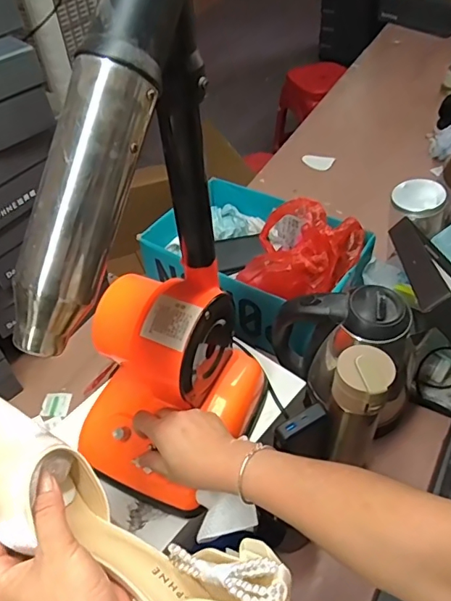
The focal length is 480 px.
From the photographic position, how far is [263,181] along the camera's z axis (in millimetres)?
1181

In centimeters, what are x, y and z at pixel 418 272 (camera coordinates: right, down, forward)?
(25.2, -3.7, 62.8)

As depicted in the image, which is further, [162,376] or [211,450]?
[162,376]

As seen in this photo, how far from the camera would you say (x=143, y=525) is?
0.548 meters

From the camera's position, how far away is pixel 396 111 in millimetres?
1364

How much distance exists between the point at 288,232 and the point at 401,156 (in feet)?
1.662

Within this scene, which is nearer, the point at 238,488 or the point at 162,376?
the point at 238,488

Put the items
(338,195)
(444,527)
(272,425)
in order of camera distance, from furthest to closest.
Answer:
1. (338,195)
2. (272,425)
3. (444,527)

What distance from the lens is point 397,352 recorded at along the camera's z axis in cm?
60.9

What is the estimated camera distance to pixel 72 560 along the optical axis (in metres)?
0.298

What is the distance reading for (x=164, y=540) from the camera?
1.757 feet

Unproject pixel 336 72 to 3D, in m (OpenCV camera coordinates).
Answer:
(0.398, -0.813, 1.748)

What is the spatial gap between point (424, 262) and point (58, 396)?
1.977ft

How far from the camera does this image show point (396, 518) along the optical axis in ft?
1.089

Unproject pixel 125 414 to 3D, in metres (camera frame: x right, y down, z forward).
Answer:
(-0.116, 0.133, 0.563)

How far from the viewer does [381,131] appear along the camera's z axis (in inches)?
51.71

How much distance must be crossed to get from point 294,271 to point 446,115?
0.842 m

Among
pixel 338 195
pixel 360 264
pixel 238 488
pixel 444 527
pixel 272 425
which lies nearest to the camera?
pixel 444 527

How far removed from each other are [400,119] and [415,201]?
0.640m

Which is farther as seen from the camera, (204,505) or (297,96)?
(297,96)

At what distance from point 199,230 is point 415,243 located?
35.4cm

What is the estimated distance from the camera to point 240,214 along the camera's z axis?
945 millimetres
